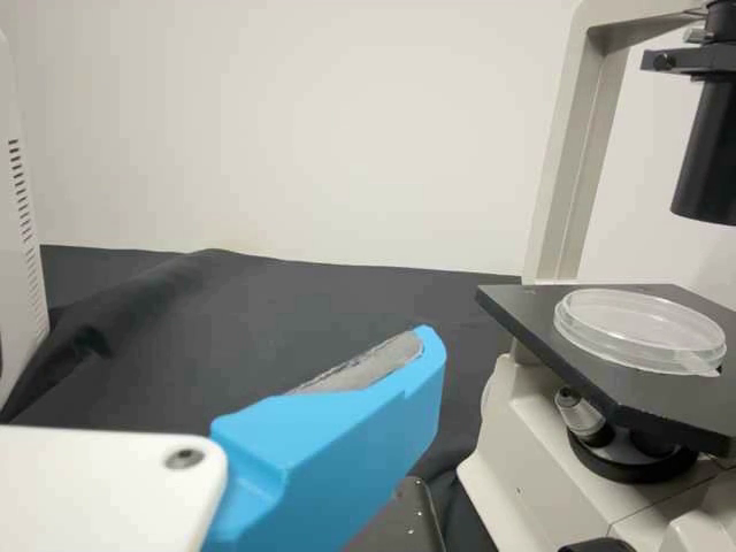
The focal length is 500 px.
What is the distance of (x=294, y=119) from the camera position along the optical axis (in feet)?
3.024

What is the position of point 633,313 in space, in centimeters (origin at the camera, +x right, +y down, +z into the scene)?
(16.6, 2.4, 31.8)

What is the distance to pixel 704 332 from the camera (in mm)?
289

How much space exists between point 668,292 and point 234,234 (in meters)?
0.790

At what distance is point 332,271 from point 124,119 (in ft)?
1.565

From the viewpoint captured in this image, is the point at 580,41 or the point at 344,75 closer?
the point at 580,41

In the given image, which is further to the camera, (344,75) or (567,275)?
(344,75)

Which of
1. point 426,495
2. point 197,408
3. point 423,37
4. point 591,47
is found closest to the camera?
point 426,495

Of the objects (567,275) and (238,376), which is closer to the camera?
(567,275)

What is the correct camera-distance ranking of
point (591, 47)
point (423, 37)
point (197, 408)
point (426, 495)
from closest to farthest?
point (426, 495), point (591, 47), point (197, 408), point (423, 37)

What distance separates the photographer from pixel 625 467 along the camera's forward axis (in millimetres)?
298

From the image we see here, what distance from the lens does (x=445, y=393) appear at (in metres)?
0.560

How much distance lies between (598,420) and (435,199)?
69.4 centimetres

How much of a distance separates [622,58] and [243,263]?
0.736 meters

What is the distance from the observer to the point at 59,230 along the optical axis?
1015 mm

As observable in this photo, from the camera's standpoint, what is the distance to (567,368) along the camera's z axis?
270mm

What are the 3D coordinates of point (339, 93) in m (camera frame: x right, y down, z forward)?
(-0.052, -0.326, 0.903)

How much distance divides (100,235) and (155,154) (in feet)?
0.683

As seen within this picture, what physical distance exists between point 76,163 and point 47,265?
20.5 centimetres

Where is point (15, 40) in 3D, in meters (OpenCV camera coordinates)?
(-0.631, -0.418, 0.902)

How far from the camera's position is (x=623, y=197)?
90.7 cm

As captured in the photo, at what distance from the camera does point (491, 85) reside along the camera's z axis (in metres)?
0.888

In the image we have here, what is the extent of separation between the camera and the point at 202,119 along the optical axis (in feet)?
3.050
